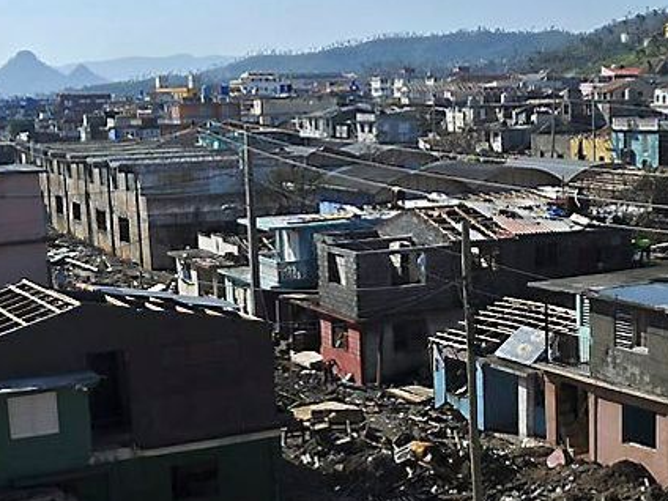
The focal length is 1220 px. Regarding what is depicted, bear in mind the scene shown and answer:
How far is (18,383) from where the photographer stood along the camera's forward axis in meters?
24.5

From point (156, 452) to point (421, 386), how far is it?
42.7 ft

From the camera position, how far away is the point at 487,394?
32546mm

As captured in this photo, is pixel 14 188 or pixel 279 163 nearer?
pixel 14 188

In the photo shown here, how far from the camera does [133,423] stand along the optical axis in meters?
25.8

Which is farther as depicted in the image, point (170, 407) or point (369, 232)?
point (369, 232)

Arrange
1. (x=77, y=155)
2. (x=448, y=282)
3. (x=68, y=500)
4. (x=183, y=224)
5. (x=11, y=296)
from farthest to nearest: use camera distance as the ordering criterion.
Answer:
1. (x=77, y=155)
2. (x=183, y=224)
3. (x=448, y=282)
4. (x=11, y=296)
5. (x=68, y=500)

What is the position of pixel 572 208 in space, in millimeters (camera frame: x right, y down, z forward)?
(9796, -1746, 49405)

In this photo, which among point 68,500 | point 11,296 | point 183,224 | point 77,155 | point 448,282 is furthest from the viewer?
point 77,155

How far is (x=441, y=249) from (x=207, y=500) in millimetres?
14737

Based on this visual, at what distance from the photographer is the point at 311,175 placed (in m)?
69.3

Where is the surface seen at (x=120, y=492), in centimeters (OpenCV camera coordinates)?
(-434, 499, 2562)

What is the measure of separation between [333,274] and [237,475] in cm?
1340

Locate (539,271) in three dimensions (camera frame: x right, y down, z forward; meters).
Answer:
(6.73, 0.68, 39.47)

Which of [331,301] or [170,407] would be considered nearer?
[170,407]

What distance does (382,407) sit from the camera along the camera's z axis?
3518 cm

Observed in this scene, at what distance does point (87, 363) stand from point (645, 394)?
12.0m

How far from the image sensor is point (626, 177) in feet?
215

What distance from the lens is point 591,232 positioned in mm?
40490

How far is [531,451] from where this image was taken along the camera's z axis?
29887mm

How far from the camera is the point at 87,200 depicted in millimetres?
74063

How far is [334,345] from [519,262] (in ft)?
21.8

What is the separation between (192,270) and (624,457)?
26.1 m
